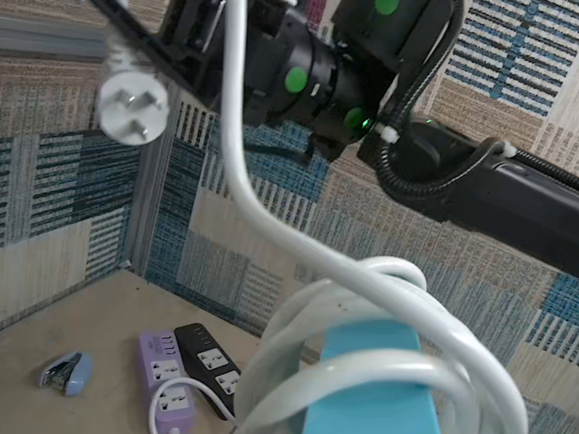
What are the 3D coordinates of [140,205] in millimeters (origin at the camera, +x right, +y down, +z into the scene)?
(-253, -18, 854)

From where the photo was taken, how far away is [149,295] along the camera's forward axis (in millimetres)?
831

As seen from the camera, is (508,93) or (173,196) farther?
(173,196)

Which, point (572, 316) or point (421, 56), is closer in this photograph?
point (421, 56)

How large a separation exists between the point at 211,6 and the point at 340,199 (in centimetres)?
51.9

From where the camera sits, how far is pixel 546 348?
2.187ft

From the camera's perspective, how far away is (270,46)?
243 mm

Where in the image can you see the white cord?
(231,44)

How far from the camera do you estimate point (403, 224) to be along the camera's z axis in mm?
706

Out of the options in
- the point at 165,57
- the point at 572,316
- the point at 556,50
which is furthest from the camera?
the point at 572,316

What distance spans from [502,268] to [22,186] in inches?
26.73

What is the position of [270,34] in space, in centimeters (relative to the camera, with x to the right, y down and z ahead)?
(-0.8, -9.0, 24.3)

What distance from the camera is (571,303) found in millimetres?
634

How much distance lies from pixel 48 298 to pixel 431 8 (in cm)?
69.9

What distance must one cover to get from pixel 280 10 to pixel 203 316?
2.111 ft

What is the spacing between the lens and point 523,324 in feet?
2.203

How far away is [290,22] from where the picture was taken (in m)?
0.248

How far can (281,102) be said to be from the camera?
0.267 m
